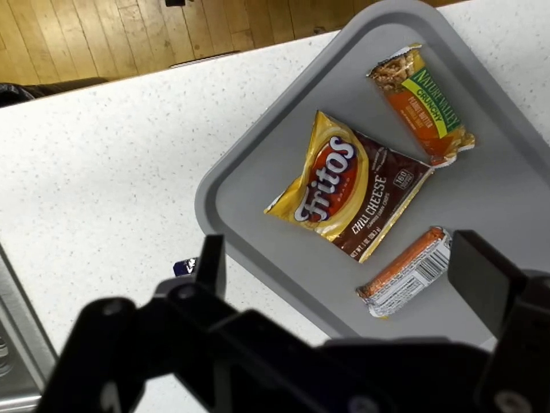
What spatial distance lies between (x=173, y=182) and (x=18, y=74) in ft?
3.54

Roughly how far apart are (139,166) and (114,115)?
0.182 ft

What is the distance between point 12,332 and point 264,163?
1.259 ft

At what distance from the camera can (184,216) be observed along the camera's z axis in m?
0.45

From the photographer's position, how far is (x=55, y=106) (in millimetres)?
404

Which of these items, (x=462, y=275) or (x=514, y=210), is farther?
(x=514, y=210)

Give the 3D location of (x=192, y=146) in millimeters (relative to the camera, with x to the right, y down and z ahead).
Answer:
(-85, -61, 423)

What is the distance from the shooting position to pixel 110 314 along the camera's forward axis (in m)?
0.10

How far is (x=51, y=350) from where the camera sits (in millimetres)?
520

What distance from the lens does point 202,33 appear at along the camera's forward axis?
3.925ft

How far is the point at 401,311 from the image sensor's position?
0.51m

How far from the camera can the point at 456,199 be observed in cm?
45.2

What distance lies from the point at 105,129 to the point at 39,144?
7.1 cm

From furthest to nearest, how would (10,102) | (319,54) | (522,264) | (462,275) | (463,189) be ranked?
(10,102) → (522,264) → (463,189) → (319,54) → (462,275)

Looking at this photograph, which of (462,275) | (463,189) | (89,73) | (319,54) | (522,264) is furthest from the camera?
(89,73)

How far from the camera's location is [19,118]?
1.335ft

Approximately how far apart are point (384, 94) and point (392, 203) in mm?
108

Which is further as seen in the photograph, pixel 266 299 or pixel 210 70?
pixel 266 299

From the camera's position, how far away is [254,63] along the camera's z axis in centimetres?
39.3

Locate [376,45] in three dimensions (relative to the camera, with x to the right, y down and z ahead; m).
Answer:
(0.094, -0.149, 0.388)

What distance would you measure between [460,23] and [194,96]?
25.5 centimetres

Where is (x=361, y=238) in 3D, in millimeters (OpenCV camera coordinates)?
(91, 34, 446)
